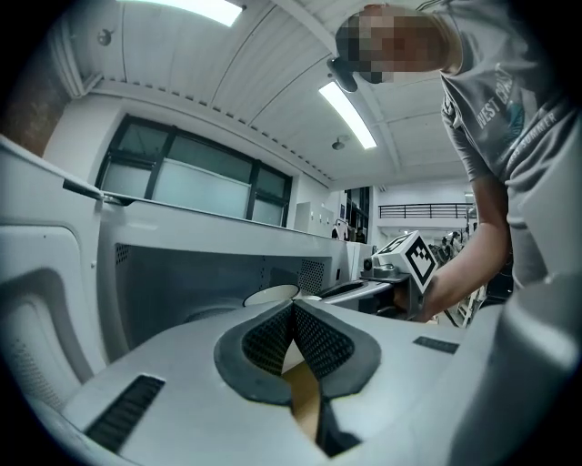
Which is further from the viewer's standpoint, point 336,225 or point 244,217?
point 336,225

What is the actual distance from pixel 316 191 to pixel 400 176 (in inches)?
84.39

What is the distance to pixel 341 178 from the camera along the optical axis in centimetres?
376.0

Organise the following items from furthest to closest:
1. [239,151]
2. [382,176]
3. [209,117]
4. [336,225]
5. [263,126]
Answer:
[336,225]
[382,176]
[239,151]
[263,126]
[209,117]

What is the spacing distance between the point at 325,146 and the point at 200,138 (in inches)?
95.66

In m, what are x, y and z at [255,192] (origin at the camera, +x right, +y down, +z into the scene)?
(-0.771, -0.853, 2.779)

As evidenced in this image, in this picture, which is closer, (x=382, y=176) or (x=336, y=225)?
(x=382, y=176)

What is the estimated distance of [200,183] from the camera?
6.898 ft

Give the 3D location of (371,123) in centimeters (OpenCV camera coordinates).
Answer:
(121.2, -169.3, 161.9)

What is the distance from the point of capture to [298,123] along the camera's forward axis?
6.524 feet

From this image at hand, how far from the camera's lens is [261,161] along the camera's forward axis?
2.81 metres

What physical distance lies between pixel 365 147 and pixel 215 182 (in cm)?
266.3

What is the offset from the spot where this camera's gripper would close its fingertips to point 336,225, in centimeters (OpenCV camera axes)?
(134.0, -29.0, 397.6)

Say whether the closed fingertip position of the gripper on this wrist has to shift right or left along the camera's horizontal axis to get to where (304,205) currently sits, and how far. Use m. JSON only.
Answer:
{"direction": "right", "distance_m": 0.240}

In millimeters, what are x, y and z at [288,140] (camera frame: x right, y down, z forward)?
(-80, -1863, 2472)

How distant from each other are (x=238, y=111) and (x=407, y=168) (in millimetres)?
3635

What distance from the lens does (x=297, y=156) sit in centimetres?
298.8

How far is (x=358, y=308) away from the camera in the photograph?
5.61 inches

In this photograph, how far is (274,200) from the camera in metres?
3.11

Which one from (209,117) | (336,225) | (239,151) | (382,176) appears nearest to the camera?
(209,117)

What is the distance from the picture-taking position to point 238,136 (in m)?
2.10

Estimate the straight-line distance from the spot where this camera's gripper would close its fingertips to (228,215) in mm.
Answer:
2736

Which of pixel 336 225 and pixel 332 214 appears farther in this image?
pixel 336 225

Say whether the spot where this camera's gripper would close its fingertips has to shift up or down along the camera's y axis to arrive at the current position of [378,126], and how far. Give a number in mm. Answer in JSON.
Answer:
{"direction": "up", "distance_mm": 1778}

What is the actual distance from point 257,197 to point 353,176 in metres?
2.64

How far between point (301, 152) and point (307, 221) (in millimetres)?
1579

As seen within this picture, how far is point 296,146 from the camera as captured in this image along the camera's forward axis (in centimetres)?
262.8
